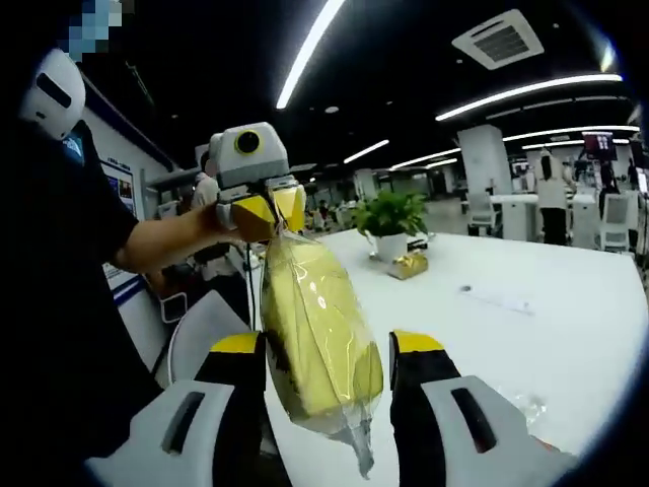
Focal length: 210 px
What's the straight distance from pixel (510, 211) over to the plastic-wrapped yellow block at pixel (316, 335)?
3276 millimeters

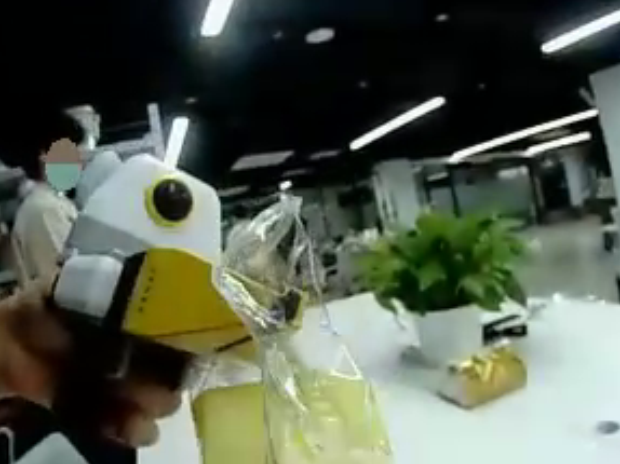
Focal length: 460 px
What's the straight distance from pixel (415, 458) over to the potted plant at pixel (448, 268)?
398 millimeters

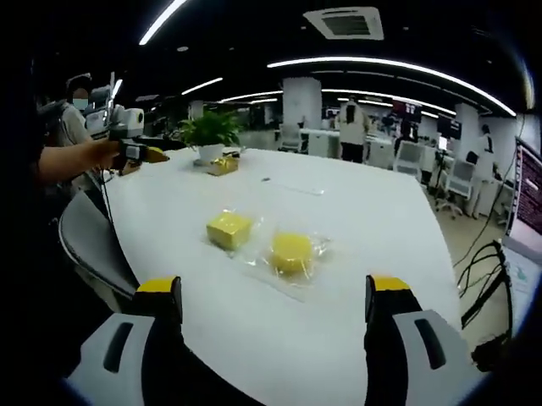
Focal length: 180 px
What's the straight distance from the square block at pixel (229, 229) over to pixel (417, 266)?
423 millimeters

